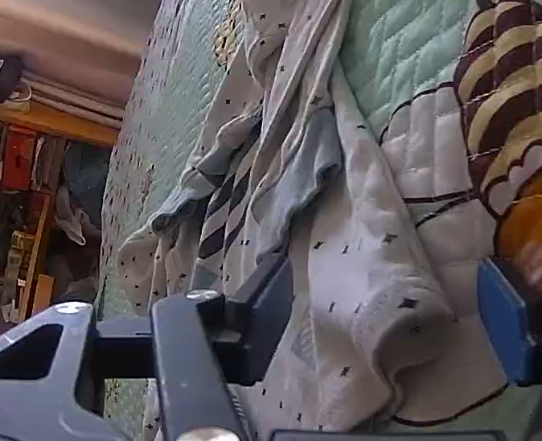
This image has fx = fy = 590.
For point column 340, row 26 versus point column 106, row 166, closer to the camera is point column 340, row 26.
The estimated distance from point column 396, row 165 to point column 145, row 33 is 2.39 m.
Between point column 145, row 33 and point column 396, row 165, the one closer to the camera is point column 396, row 165.
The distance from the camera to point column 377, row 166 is 0.20 m.
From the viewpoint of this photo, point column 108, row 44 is 2.36 m away.
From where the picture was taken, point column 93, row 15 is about 2.34 m away.
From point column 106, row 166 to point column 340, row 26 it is 2.35 m.
